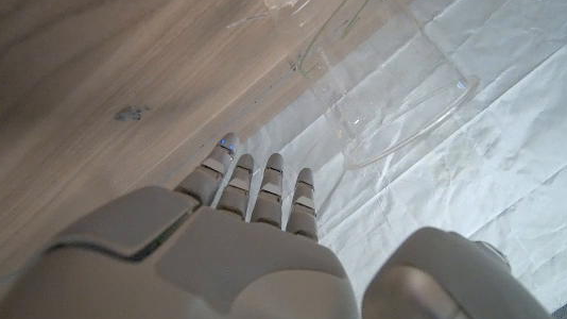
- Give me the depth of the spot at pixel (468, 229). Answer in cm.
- About 62.4 centimetres from the camera.
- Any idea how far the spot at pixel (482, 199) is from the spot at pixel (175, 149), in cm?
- Roughly 74.2 centimetres in a straight line.
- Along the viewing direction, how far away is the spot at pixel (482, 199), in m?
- Approximately 0.617 metres.
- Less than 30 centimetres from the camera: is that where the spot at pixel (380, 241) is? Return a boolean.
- false
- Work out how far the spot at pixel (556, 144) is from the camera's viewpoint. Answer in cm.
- The camera is 60.1 centimetres from the spot at pixel (556, 144).
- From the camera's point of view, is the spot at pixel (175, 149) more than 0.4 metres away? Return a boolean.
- false
